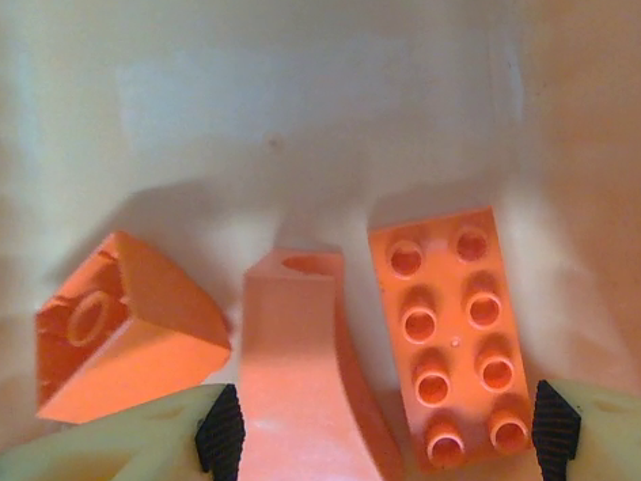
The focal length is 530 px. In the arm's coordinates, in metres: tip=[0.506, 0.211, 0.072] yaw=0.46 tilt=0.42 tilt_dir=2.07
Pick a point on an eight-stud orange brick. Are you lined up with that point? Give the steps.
Eight-stud orange brick: pixel (454, 341)
Going straight down, the gripper lands at: (390, 348)
Error right in the image ~ 0.016 m
Error up in the image ~ 0.001 m
Image right, in the arm's axes = (cos(yaw), sin(yaw)) = (cos(0.46), sin(0.46)) = (0.896, 0.444)
Image up, in the arm's axes = (-sin(yaw), cos(yaw)) = (-0.444, 0.896)
Move = error right * image right + error up * image up = 0.016 * (0.896, 0.444) + 0.001 * (-0.444, 0.896) = (0.014, 0.008) m
Goal = tip + move = (0.506, 0.211) + (0.014, 0.008) = (0.520, 0.219) m
Distance to move = sqrt(0.014**2 + 0.008**2) = 0.016 m
Lined up (within 0.02 m)? 0.016 < 0.02, so yes
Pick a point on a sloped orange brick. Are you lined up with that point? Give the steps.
Sloped orange brick: pixel (128, 334)
Going straight down, the gripper lands at: (390, 348)
Error right in the image ~ -0.055 m
Error up in the image ~ 0.008 m
Image right, in the arm's axes = (cos(yaw), sin(yaw)) = (cos(0.46), sin(0.46)) = (0.896, 0.444)
Image up, in the arm's axes = (-sin(yaw), cos(yaw)) = (-0.444, 0.896)
Move = error right * image right + error up * image up = -0.055 * (0.896, 0.444) + 0.008 * (-0.444, 0.896) = (-0.053, -0.017) m
Goal = tip + move = (0.506, 0.211) + (-0.053, -0.017) = (0.453, 0.194) m
Distance to move = sqrt((-0.053)**2 + (-0.017)**2) = 0.056 m
Lined up (within 0.02 m)? 0.056 >= 0.02, so no
